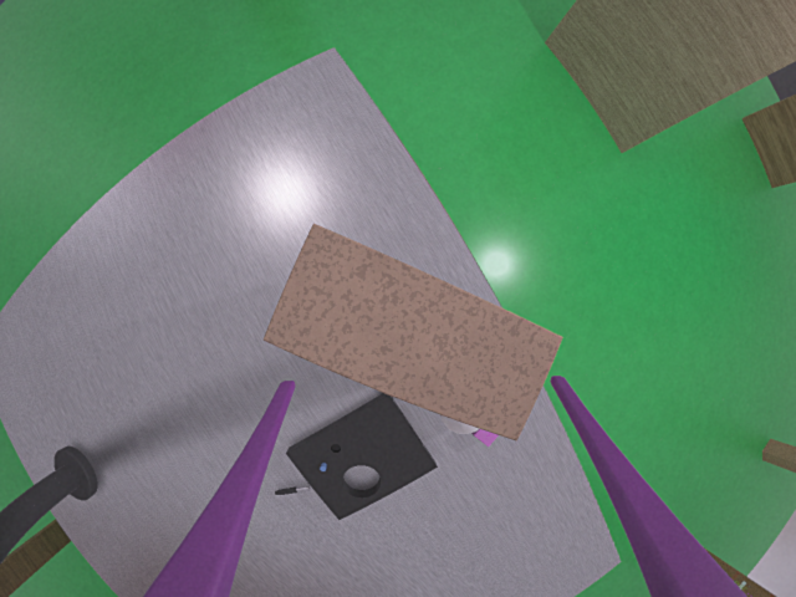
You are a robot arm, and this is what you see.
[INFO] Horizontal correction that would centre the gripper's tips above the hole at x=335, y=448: 6 inches
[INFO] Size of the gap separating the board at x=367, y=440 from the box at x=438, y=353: 2 inches
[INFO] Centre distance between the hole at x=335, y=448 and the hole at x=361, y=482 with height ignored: 2 inches
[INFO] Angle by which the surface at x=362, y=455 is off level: 0 degrees
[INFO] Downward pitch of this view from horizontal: 85 degrees
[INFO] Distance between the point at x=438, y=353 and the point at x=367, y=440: 10 inches
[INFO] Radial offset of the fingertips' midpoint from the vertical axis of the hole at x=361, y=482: 7 inches
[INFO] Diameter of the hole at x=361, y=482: 2 inches
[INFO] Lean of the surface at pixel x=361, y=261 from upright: 90 degrees
